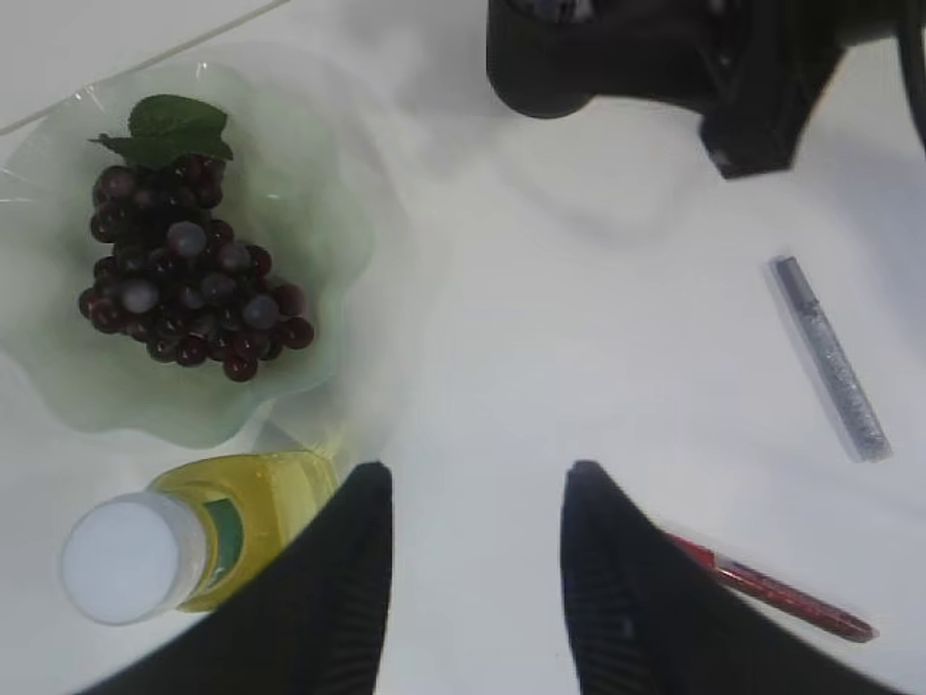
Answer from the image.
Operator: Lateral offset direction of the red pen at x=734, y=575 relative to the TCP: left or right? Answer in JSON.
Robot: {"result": "right"}
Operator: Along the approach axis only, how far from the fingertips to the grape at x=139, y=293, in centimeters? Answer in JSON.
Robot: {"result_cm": 24.8}
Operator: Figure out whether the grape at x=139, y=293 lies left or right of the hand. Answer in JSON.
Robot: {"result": "left"}
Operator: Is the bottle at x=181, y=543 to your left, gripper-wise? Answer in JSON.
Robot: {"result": true}
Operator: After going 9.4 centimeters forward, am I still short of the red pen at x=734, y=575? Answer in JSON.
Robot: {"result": true}
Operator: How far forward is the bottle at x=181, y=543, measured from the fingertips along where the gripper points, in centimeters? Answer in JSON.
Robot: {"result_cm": 8.8}
